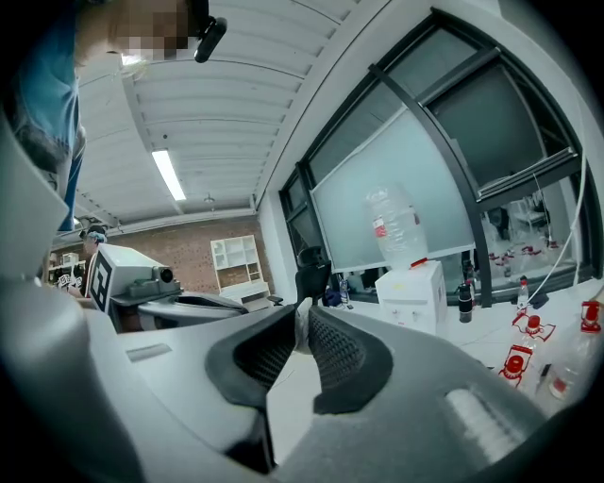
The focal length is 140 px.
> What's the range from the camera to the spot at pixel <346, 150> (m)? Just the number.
1.522
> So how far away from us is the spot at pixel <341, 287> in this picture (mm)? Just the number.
1736
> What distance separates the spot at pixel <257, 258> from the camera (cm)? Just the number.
337.8
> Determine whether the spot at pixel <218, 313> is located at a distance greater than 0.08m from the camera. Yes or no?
yes
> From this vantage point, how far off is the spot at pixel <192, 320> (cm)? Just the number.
8.9
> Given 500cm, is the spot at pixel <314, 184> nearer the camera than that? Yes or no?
yes
